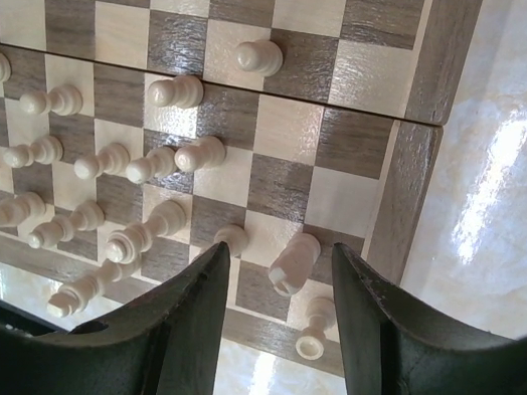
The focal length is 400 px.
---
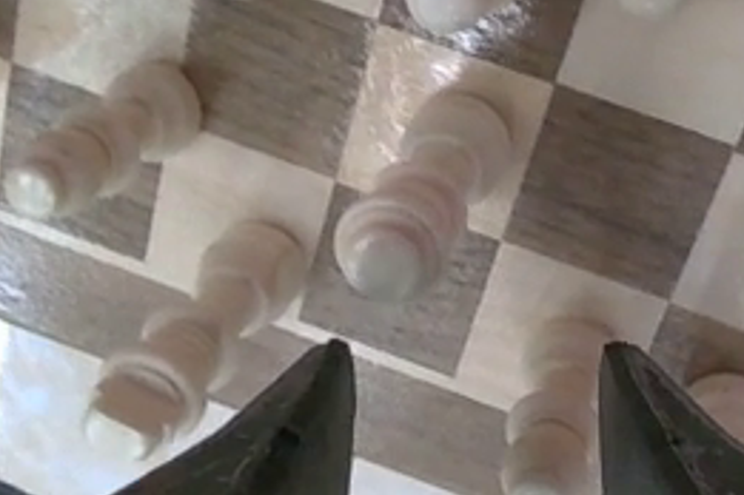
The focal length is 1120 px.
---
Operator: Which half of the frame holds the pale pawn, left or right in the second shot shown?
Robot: left
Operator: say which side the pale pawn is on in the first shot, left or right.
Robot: left
